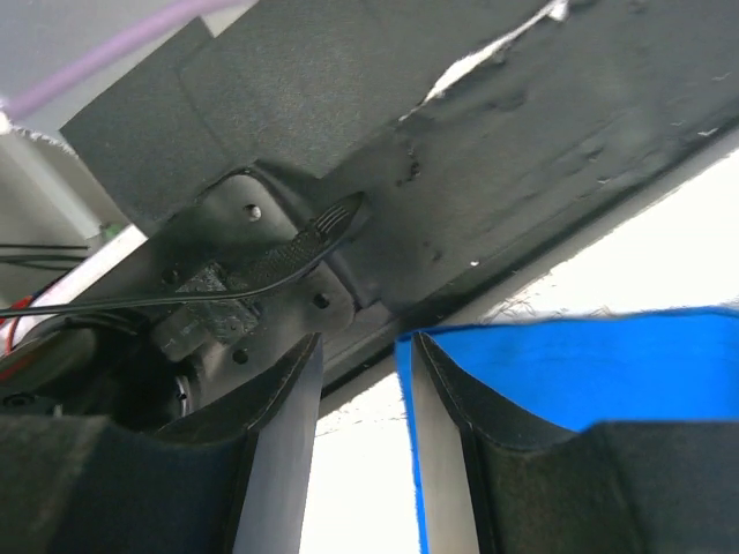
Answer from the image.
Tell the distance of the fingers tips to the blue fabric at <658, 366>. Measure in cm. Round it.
12
